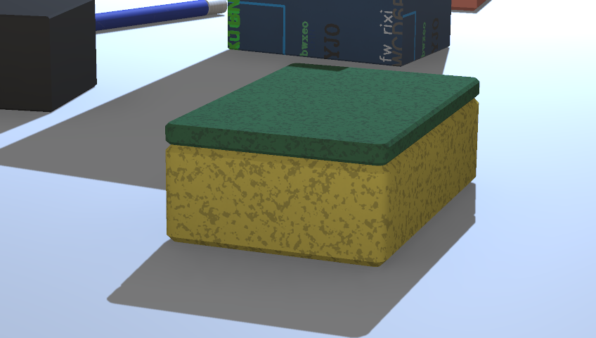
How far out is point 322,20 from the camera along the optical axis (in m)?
0.73

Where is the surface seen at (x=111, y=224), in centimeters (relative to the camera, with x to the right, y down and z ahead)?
(-5.6, 1.7, 46.7)

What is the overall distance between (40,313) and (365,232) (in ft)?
0.30

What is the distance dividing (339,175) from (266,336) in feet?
0.21

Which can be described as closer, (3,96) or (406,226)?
(406,226)

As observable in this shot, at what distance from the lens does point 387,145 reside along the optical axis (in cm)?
42.1

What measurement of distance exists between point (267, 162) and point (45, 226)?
0.252 feet

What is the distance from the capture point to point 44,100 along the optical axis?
61.3 centimetres

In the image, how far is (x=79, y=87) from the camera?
64.4cm

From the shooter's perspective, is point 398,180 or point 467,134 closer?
point 398,180

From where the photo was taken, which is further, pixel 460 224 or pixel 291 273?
pixel 460 224

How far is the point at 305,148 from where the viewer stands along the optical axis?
0.43 meters

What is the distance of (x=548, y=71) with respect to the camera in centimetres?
70.6

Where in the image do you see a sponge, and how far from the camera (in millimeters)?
(321,162), 428 millimeters

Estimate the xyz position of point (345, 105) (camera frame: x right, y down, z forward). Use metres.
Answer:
(0.014, -0.019, 0.467)

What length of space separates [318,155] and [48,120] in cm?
20.2

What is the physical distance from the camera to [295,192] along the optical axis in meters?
0.43

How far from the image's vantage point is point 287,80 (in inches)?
19.80
